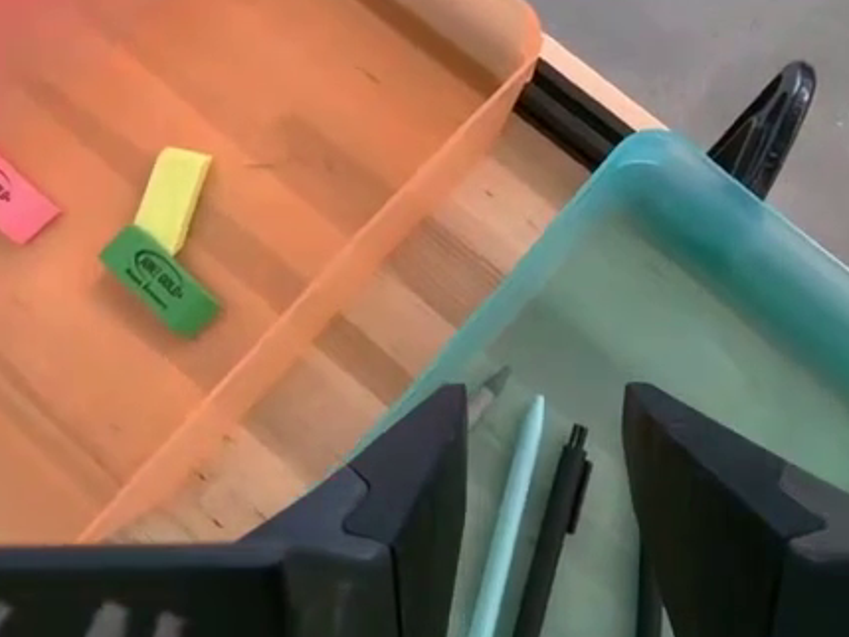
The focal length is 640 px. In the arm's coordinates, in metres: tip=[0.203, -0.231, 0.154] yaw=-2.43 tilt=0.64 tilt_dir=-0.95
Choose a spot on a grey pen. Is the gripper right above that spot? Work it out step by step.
Grey pen: at (487, 390)
Where the gripper would land: (493, 453)
Gap right in the image: about -0.003 m
Gap up in the image: about 0.026 m
Image right, in the arm's axes = (cos(yaw), sin(yaw)) = (cos(-2.43), sin(-2.43)) = (-0.757, -0.653)
Image up, in the arm's axes = (-sin(yaw), cos(yaw)) = (0.653, -0.757)
Move = gap right * image right + gap up * image up = -0.003 * (-0.757, -0.653) + 0.026 * (0.653, -0.757) = (0.019, -0.018) m
Goal = tip + move = (0.203, -0.231) + (0.019, -0.018) = (0.222, -0.249) m
Distance to move = sqrt(0.019^2 + (-0.018)^2) = 0.026 m
Lined up (within 0.02 m)? 0.026 >= 0.02, so no
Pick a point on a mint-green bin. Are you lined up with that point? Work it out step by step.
Mint-green bin: at (671, 291)
Where the gripper would land: (493, 453)
Gap right in the image: about 0.080 m
Gap up in the image: about 0.071 m
Image right, in the arm's axes = (cos(yaw), sin(yaw)) = (cos(-2.43), sin(-2.43)) = (-0.757, -0.653)
Image up, in the arm's axes = (-sin(yaw), cos(yaw)) = (0.653, -0.757)
Move = gap right * image right + gap up * image up = 0.080 * (-0.757, -0.653) + 0.071 * (0.653, -0.757) = (-0.014, -0.106) m
Goal = tip + move = (0.203, -0.231) + (-0.014, -0.106) = (0.189, -0.337) m
Distance to move = sqrt((-0.014)^2 + (-0.106)^2) = 0.107 m
Lined up (within 0.02 m)? 0.107 >= 0.02, so no
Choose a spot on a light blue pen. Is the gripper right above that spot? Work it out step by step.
Light blue pen: at (483, 626)
Where the gripper would land: (493, 453)
Gap right in the image: about -0.004 m
Gap up in the image: about -0.066 m
Image right, in the arm's axes = (cos(yaw), sin(yaw)) = (cos(-2.43), sin(-2.43)) = (-0.757, -0.653)
Image up, in the arm's axes = (-sin(yaw), cos(yaw)) = (0.653, -0.757)
Move = gap right * image right + gap up * image up = -0.004 * (-0.757, -0.653) + (-0.066) * (0.653, -0.757) = (-0.040, 0.053) m
Goal = tip + move = (0.203, -0.231) + (-0.040, 0.053) = (0.163, -0.178) m
Distance to move = sqrt((-0.040)^2 + 0.053^2) = 0.066 m
Lined up (within 0.02 m)? 0.066 >= 0.02, so no
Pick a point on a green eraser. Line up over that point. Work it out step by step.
Green eraser: at (135, 258)
Where the gripper would land: (493, 453)
Gap right in the image: about -0.147 m
Gap up in the image: about 0.076 m
Image right, in the arm's axes = (cos(yaw), sin(yaw)) = (cos(-2.43), sin(-2.43)) = (-0.757, -0.653)
Image up, in the arm's axes = (-sin(yaw), cos(yaw)) = (0.653, -0.757)
Move = gap right * image right + gap up * image up = -0.147 * (-0.757, -0.653) + 0.076 * (0.653, -0.757) = (0.161, 0.038) m
Goal = tip + move = (0.203, -0.231) + (0.161, 0.038) = (0.364, -0.193) m
Distance to move = sqrt(0.161^2 + 0.038^2) = 0.165 m
Lined up already (within 0.02 m)? 0.165 >= 0.02, so no
